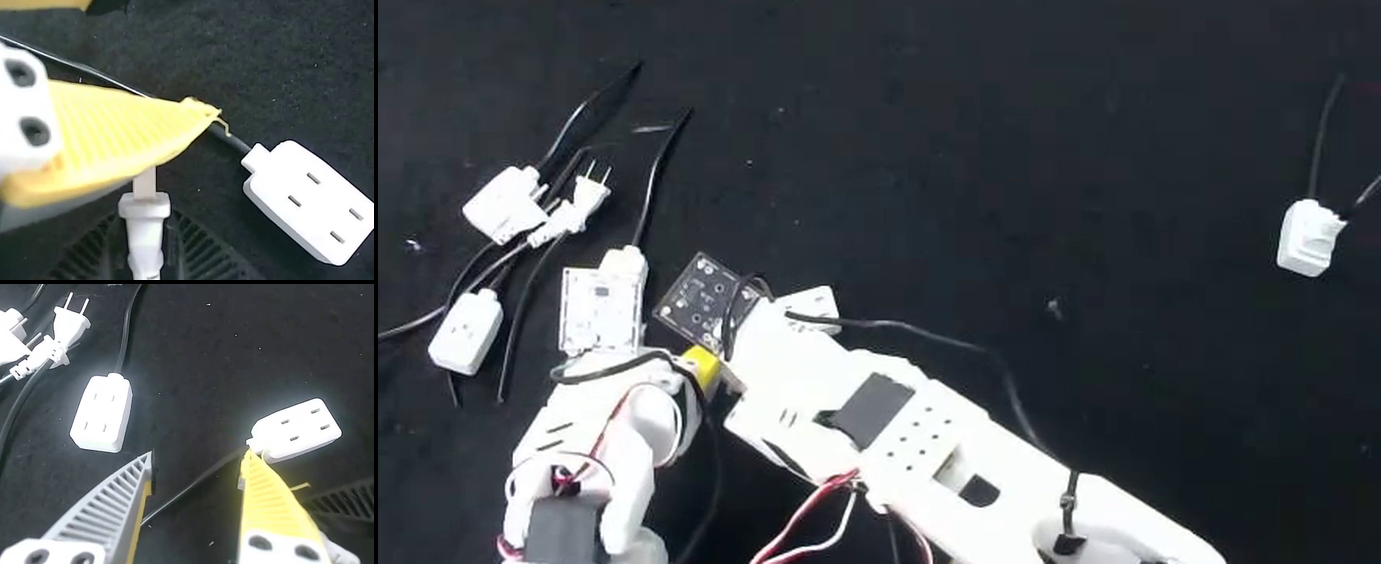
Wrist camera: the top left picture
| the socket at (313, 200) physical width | 3.2 cm |
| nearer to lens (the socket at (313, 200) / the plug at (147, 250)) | the plug |
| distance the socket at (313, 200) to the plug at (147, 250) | 7.4 cm |
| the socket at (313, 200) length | 5.7 cm |
